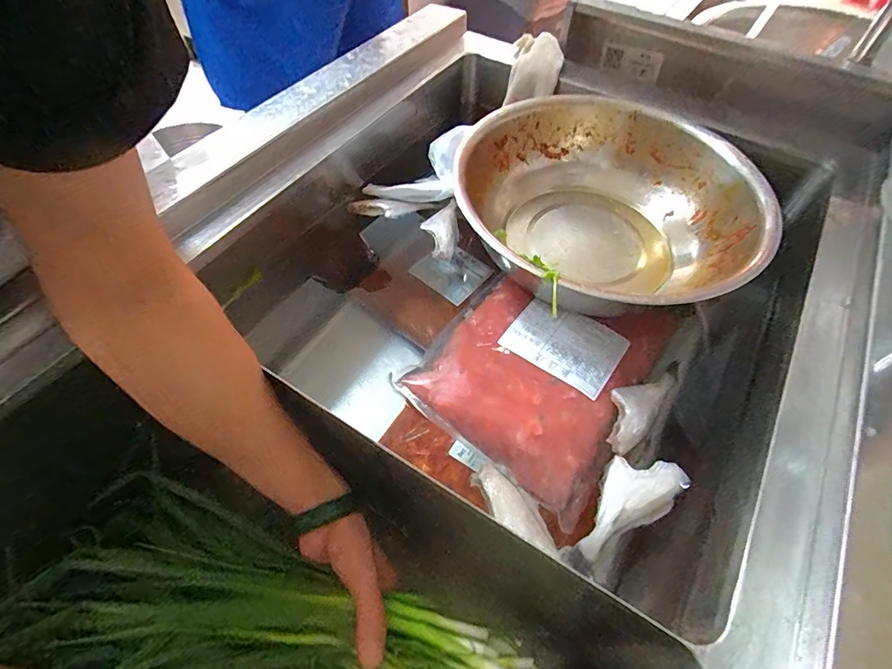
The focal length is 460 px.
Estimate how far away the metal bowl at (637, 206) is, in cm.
51.9
